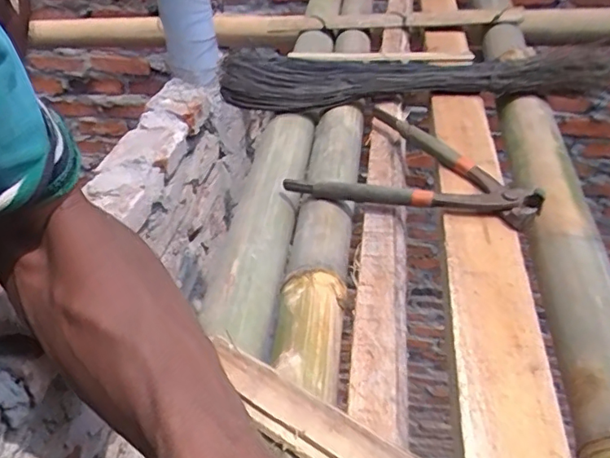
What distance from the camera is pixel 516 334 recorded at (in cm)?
35.1

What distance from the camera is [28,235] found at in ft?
0.983

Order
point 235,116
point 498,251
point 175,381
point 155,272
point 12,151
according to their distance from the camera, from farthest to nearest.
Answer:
point 235,116, point 498,251, point 155,272, point 12,151, point 175,381

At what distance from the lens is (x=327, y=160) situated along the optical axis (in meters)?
0.535

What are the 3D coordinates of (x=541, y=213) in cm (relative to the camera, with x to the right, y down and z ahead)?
(19.9, -1.3, 44.8)

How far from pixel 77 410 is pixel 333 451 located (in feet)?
1.345

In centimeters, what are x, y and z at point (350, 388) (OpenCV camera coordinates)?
(2.9, 10.1, 33.8)

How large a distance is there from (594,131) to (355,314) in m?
1.207

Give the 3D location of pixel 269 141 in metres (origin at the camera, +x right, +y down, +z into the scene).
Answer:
(-0.037, -0.092, 0.559)

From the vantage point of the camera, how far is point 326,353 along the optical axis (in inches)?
14.14

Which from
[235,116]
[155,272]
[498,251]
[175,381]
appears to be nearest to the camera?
[175,381]

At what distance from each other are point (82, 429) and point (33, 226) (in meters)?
0.402

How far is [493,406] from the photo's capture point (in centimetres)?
31.5

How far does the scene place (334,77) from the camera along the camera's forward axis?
1.986 ft

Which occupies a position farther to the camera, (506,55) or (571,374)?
(506,55)

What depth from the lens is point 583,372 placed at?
0.347m

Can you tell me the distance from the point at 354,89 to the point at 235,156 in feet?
1.760

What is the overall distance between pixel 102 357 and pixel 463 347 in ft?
0.726

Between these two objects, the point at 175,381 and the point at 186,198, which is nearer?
the point at 175,381

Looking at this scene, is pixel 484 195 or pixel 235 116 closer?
pixel 484 195

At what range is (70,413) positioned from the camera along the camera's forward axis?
578 mm

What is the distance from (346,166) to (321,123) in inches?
3.65

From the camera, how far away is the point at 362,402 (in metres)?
0.330
